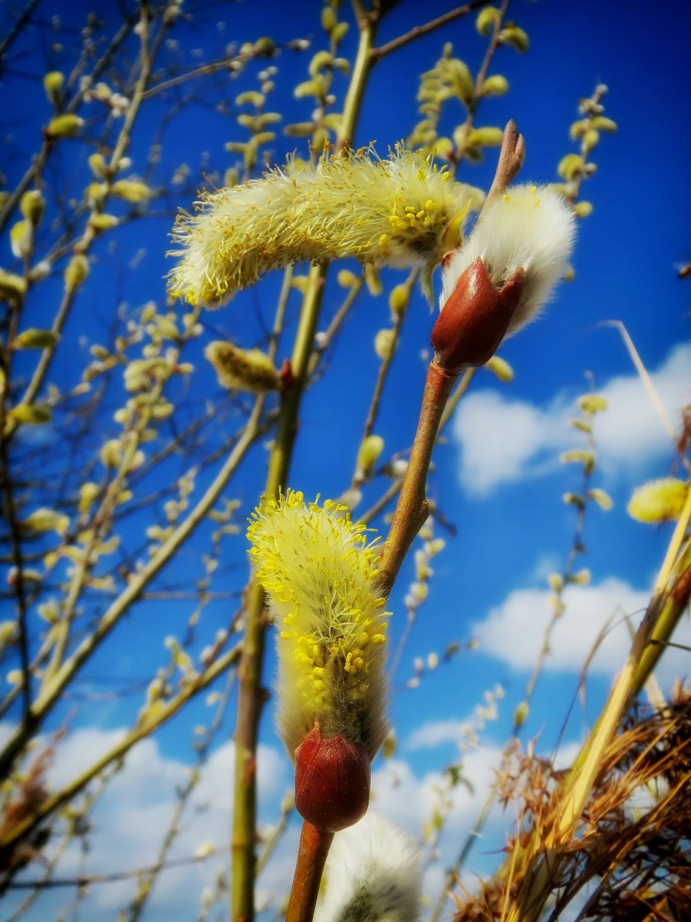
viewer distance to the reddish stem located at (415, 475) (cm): 9
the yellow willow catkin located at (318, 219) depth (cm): 10
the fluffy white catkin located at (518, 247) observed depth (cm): 10
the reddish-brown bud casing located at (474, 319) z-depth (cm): 9
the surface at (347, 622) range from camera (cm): 9
